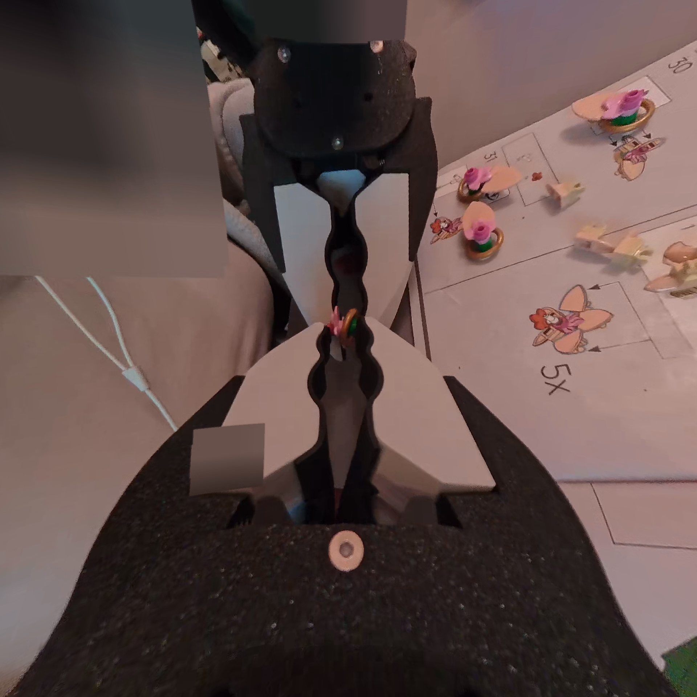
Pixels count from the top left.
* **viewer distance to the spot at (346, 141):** 0.133 metres.
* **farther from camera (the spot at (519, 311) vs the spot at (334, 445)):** The spot at (334, 445).
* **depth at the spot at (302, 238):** 0.143 metres.
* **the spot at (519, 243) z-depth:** 0.151 metres.
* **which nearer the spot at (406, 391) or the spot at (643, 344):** The spot at (406, 391).
